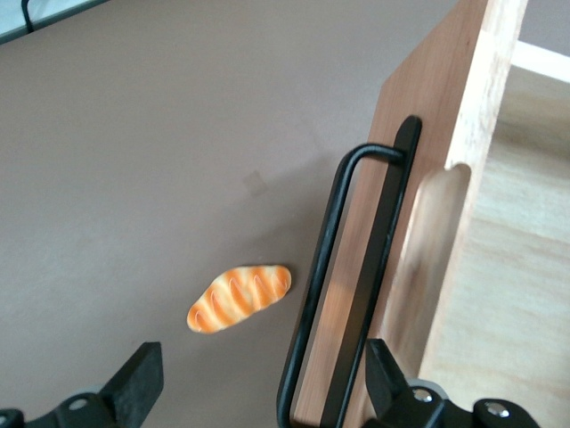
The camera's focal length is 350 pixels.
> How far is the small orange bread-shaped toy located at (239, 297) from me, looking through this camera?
approx. 403 mm
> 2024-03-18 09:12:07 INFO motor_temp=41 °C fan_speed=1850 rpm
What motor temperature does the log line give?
41 °C
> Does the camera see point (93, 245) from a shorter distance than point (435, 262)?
no
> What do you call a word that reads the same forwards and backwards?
It is called a palindrome.
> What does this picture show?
It shows a small bread-shaped object on a plain greyish surface beside a wooden piece with a black handle, with dark gripper fingers at the bottom edge.
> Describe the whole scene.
A wooden drawer or box with a black bar handle takes up the right side of the view, next to a plain grey-brown surface. A small orange and cream object shaped like a loaf of bread lies on that surface. Two black gripper fingers reach in from the bottom corners.
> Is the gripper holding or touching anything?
The gripper isn't holding anything, though one finger looks close to the wooden piece and may be touching it.
